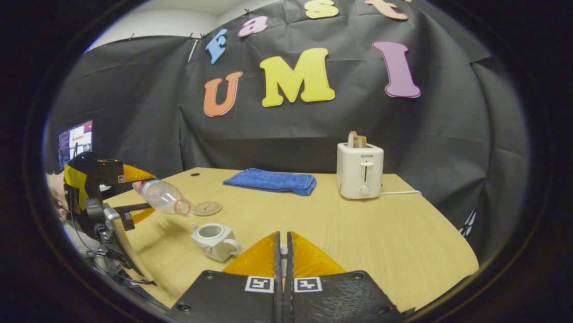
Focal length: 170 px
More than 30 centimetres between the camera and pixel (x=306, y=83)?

Yes

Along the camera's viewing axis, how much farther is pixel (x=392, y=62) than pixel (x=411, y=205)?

7.0 centimetres

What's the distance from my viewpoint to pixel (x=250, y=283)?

6.0 centimetres

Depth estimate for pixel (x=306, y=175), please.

64.4 centimetres

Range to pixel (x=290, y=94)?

68.9 centimetres

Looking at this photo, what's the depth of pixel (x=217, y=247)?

20.0 centimetres

